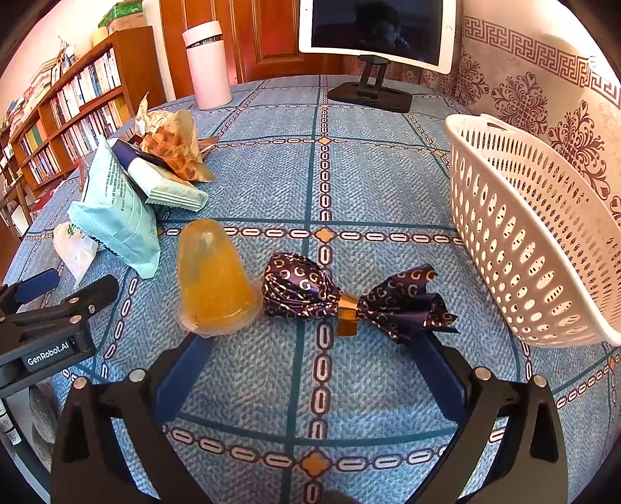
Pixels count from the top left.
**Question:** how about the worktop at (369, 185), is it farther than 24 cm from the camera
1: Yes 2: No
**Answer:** 2

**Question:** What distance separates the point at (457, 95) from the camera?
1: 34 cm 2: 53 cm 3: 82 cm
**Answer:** 1

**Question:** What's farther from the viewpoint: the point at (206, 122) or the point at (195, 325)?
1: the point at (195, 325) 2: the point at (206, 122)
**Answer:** 2

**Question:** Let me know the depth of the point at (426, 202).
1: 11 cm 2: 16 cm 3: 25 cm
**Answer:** 2

